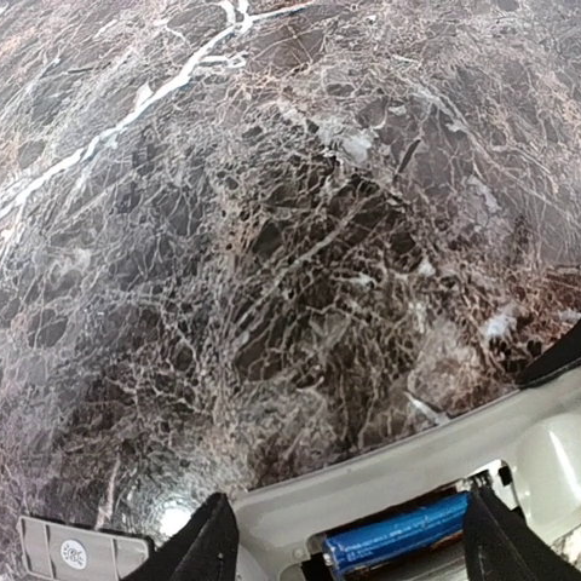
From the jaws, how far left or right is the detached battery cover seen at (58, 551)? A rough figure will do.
Left by 101 millimeters.
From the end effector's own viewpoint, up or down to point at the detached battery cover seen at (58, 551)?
Down.
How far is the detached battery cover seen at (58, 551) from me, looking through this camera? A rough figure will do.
102 millimeters.
